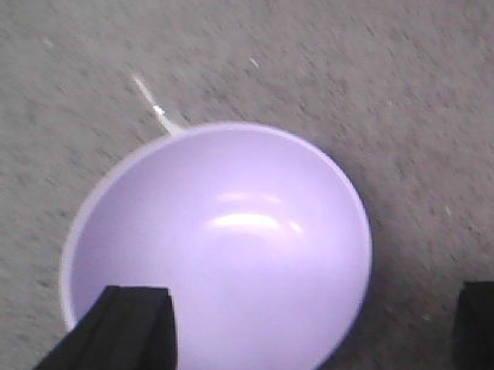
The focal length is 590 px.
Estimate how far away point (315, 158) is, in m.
0.28
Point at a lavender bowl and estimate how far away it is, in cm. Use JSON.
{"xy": [236, 216], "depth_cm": 30.3}
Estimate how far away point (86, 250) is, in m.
0.26
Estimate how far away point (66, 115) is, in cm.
35.8
